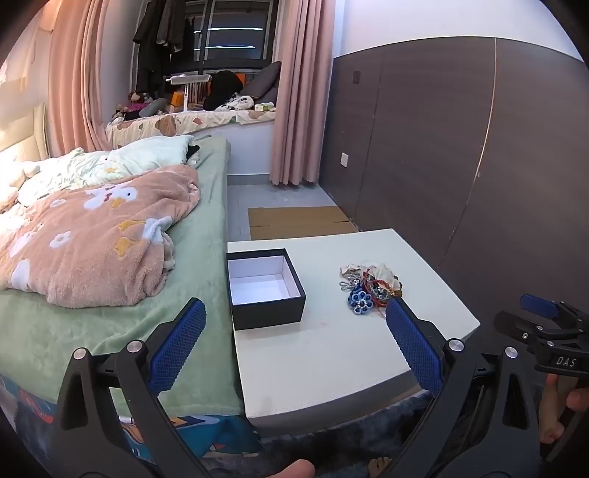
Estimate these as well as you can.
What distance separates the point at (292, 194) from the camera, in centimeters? 186.9 cm
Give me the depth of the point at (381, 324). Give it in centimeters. 34.2 cm
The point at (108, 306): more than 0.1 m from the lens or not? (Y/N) Y
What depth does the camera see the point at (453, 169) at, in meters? 0.696 m
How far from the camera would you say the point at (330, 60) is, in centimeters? 140.6 cm
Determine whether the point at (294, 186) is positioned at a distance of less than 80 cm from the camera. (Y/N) N
